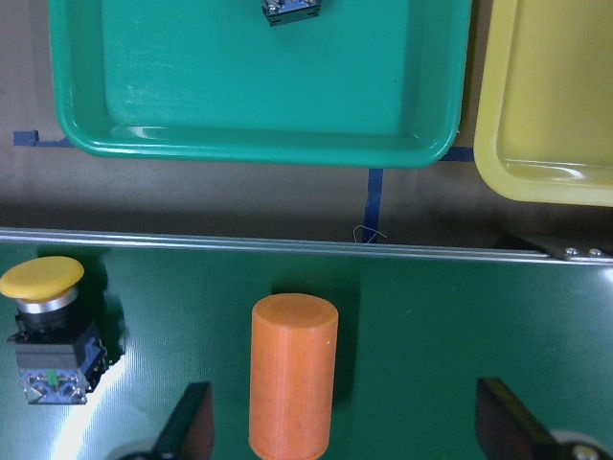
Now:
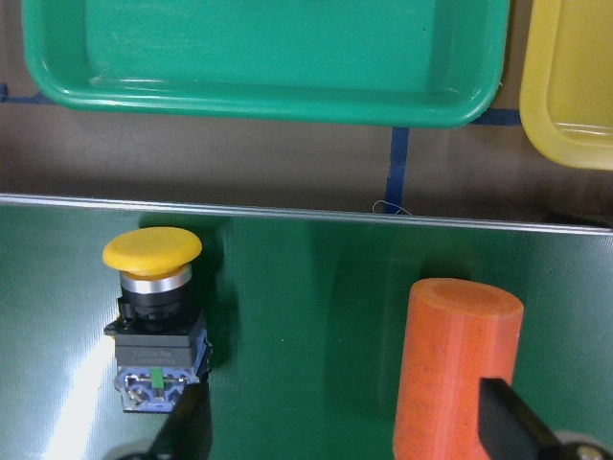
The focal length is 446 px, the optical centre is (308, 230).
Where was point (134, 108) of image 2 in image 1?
[149, 155]
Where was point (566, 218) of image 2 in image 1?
[516, 240]
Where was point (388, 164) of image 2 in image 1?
[366, 195]
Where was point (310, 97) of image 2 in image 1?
[298, 143]
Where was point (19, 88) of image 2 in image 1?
[48, 133]
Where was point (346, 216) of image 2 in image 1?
[327, 249]
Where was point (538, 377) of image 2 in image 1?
[486, 376]
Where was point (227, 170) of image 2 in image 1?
[228, 201]
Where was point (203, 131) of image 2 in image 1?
[207, 169]
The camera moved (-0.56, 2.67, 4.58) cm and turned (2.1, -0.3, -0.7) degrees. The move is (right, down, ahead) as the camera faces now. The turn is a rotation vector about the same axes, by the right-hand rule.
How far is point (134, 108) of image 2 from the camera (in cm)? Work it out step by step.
In image 1: (149, 155)
Lens distortion: small
Without the rotation = (149, 155) rotated by (-2.1, 0.3, 0.7) degrees = (153, 170)
Disparity in y = 170 - 108 = 62 px
Pixels from centre = 170 - 230 = -60 px
Depth = (focal length × move down - pixels from centre × move ahead) / disparity = (446 × 2.67 - (-60) × 4.58) / 62 = (1190.82 - (-274.8)) / 62 = 1465.62 / 62 = 23.6 cm
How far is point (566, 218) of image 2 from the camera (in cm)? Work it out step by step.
In image 1: (516, 240)
Lens distortion: small
Without the rotation = (516, 240) rotated by (-2.1, 0.3, 0.7) degrees = (519, 259)
Disparity in x = 519 - 566 = -47 px
Pixels from centre = 519 - 308 = 211 px
Depth = (focal length × move right - pixels from centre × move ahead) / disparity = (446 × (-0.56) - 211 × 4.58) / (-47) = (-249.76 - 966.38) / (-47) = -1216.14 / (-47) = 25.9 cm
